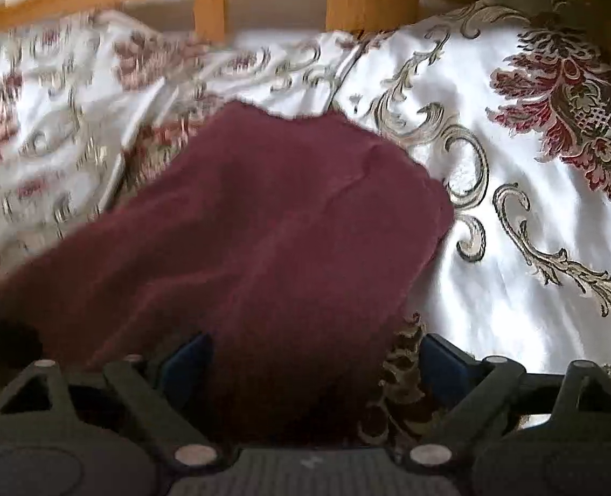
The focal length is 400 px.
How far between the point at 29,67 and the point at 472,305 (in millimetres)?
612

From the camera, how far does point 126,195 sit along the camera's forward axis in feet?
1.005

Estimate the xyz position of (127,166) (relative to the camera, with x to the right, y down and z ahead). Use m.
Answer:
(-0.156, -0.071, 0.321)

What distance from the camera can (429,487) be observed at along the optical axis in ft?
0.162

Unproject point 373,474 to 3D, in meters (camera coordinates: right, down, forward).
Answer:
(0.010, 0.035, 0.054)

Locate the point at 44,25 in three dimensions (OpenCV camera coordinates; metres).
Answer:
(-0.412, -0.346, 0.452)

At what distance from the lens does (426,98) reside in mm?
303

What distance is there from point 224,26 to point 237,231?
15.63 inches

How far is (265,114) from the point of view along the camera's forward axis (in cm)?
30.8

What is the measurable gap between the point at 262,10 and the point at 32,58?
348 millimetres

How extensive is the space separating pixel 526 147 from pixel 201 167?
0.227 m

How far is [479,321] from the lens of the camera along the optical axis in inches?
6.91

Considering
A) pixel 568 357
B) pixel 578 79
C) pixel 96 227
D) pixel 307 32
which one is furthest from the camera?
pixel 307 32

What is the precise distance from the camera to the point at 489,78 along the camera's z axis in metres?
0.273

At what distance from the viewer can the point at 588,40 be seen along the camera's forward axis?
0.816ft

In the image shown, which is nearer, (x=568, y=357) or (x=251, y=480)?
(x=251, y=480)

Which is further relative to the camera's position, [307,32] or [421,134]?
[307,32]

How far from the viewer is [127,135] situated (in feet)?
1.095

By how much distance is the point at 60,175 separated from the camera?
0.337 meters

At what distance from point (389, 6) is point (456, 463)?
1.682 feet

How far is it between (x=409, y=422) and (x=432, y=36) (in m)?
0.358

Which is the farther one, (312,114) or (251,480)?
(312,114)

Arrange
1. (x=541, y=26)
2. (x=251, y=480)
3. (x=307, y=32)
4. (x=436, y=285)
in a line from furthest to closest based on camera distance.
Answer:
(x=307, y=32), (x=541, y=26), (x=436, y=285), (x=251, y=480)
